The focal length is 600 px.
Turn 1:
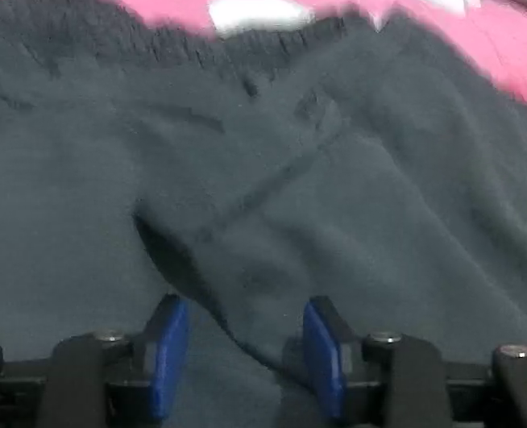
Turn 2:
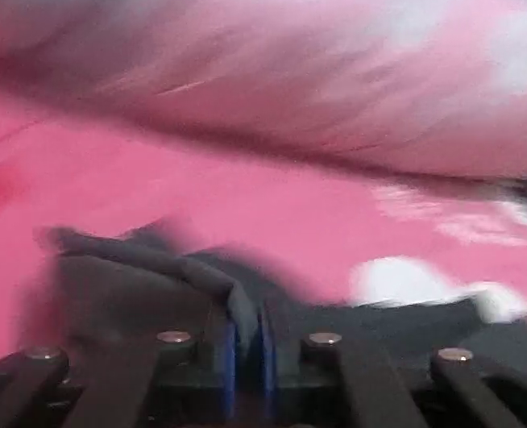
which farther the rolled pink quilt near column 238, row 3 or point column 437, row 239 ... Point column 437, row 239
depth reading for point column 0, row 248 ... 13.5 in
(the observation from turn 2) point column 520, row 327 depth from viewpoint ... 17.1 in
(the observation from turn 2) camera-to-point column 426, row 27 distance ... 21.9 in
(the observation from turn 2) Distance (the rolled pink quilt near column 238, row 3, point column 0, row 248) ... 10.5 in
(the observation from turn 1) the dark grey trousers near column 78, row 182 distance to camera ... 7.4 in
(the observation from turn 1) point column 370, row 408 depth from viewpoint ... 4.0 in
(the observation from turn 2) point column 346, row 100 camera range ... 21.2 in
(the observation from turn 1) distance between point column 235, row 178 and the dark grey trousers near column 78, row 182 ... 2.2 in
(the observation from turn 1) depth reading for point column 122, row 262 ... 6.7 in
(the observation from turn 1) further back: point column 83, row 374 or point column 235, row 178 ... Point column 235, row 178
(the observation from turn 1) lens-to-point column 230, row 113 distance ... 9.6 in
